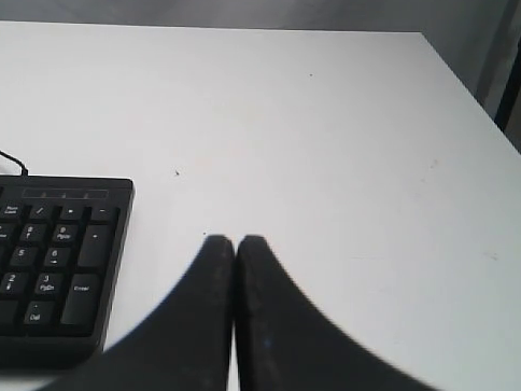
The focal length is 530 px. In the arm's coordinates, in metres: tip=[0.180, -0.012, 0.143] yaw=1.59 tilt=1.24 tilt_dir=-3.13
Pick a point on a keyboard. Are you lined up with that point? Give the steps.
Keyboard: pixel (3, 266)
Going straight down, the gripper lands: below the image
Gap right in the image: about -0.124 m
Gap up in the image: about 0.127 m
Image right, in the arm's axes = (cos(yaw), sin(yaw)) = (cos(1.59), sin(1.59)) = (-0.019, 1.000)
Image up, in the arm's axes = (-sin(yaw), cos(yaw)) = (-1.000, -0.019)
Move = gap right * image right + gap up * image up = -0.124 * (-0.019, 1.000) + 0.127 * (-1.000, -0.019) = (-0.125, -0.126) m
New position = tip + move = (0.180, -0.012) + (-0.125, -0.126) = (0.055, -0.138) m
Length of the move = sqrt((-0.125)^2 + (-0.126)^2) = 0.177 m
Lined up (within 0.02 m)? 0.177 >= 0.02, so no
